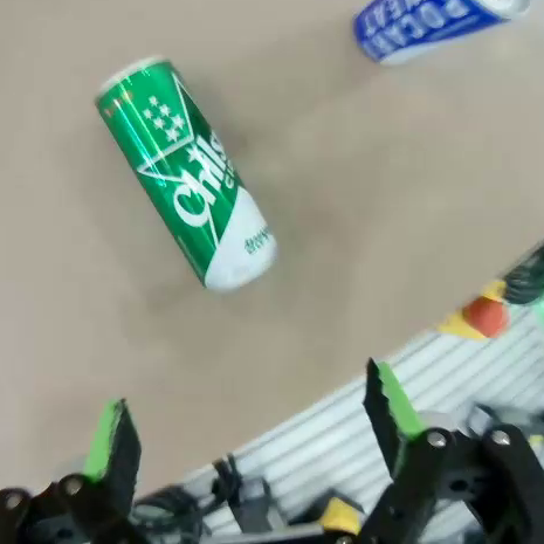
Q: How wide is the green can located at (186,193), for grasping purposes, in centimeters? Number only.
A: 4.9
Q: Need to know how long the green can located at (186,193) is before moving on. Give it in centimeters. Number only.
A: 13.7
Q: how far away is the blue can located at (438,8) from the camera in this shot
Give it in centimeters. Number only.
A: 16.5
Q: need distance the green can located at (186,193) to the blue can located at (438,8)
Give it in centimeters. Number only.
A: 16.6
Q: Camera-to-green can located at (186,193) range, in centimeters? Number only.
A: 22.3
